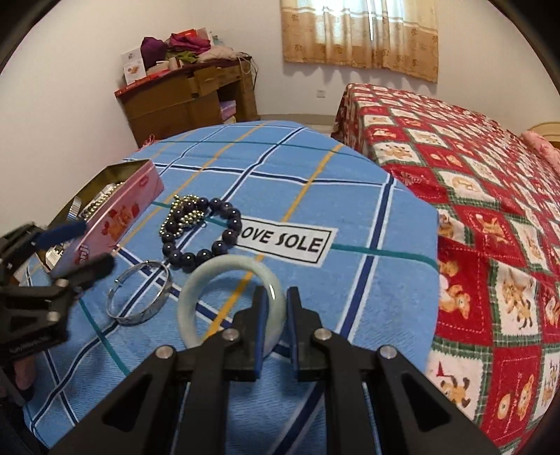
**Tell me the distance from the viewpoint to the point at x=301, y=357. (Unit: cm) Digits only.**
6.8

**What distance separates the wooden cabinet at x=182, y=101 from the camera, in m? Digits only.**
0.954

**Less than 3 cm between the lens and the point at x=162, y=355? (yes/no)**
No

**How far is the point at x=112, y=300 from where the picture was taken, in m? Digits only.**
0.150

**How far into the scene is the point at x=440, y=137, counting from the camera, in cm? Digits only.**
32.2

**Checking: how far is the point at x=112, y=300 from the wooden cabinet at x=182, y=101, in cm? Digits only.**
121.6

